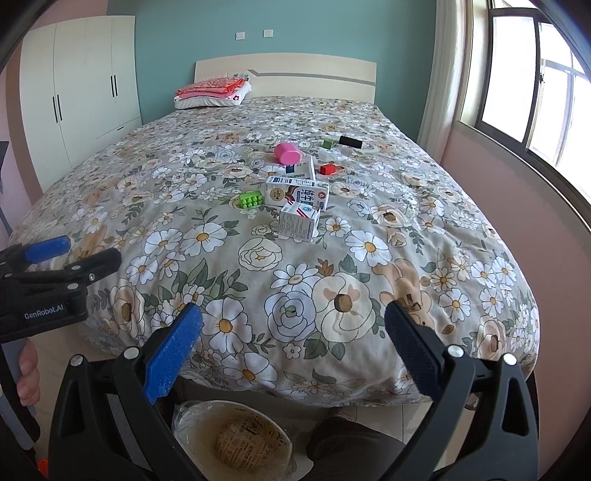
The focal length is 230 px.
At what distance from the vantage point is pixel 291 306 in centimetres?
27.5

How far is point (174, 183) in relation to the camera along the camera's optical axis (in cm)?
52.1

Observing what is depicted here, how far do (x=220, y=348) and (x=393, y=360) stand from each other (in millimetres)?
229

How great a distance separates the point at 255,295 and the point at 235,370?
115 mm

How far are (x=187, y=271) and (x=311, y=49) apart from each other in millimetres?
2221

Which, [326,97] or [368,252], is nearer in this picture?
[368,252]

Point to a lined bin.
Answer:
[236,440]

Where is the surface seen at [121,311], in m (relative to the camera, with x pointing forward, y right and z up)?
(0.276, -0.275, -0.110)

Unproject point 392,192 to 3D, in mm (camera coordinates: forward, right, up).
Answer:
(514, 247, 124)

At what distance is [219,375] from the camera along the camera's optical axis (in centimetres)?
29.1

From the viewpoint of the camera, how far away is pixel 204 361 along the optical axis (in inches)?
11.07

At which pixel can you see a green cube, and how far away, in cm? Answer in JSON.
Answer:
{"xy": [327, 143], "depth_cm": 73.3}

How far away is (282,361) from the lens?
26.0 centimetres

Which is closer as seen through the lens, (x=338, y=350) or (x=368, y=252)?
(x=338, y=350)

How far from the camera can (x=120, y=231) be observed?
0.375m

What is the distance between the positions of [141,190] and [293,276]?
49.0 centimetres

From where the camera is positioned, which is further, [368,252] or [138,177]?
[138,177]

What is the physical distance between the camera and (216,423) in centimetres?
44.2

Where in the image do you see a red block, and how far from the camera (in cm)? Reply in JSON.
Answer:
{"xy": [328, 169], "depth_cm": 56.8}

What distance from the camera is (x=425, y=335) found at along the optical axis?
3.06 inches

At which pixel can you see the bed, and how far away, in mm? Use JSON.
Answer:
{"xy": [111, 192], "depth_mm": 491}

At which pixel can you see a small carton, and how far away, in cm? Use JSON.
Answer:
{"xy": [298, 222], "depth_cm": 34.6}

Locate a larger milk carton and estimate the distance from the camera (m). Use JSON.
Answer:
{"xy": [297, 194], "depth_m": 0.420}
